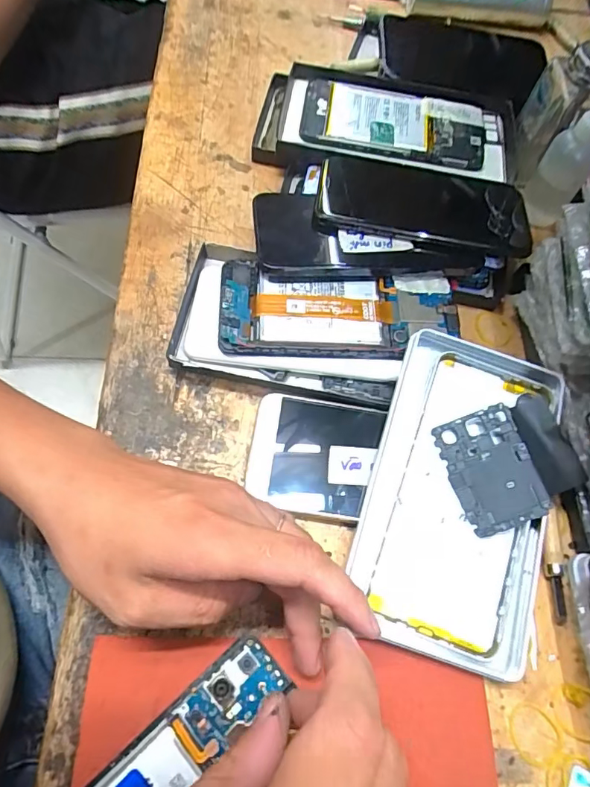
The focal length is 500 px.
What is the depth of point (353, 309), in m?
0.32
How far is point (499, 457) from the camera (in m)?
0.28
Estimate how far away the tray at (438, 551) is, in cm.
28.6
